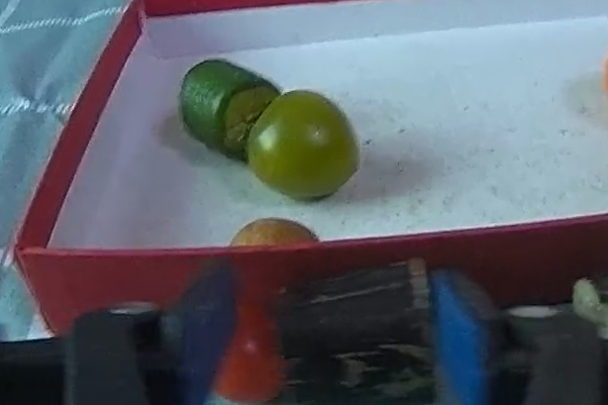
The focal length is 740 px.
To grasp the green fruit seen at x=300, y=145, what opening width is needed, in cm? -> 3.5 cm
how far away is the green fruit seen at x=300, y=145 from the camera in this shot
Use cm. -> 23.0 cm
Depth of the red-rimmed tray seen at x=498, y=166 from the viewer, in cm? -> 25.3 cm
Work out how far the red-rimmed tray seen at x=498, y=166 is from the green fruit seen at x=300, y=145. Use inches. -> 2.8 in
